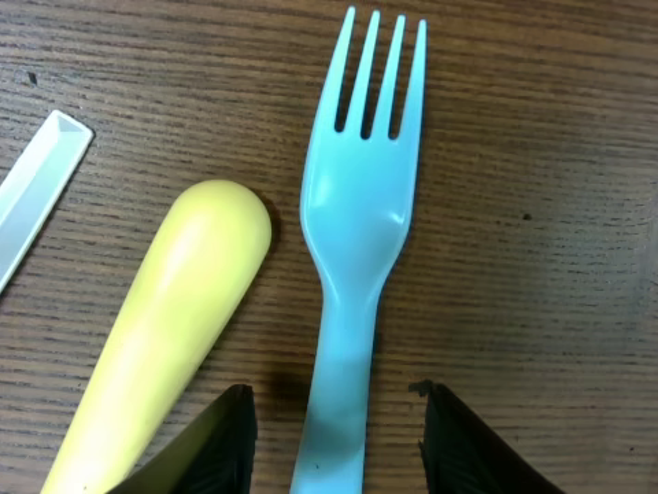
Q: How far away from the viewer does pixel <2, 305> sit, in mm? A rough figure will do. Just the number.
A: 99
Q: Which is further into the scene, pixel <354, 25> or pixel <557, 438>?
A: pixel <557, 438>
Q: Estimate the real-world distance between pixel <557, 438> and pixel <474, 131>. Report lengths in mm. A rough figure will do. Just the number.
A: 88
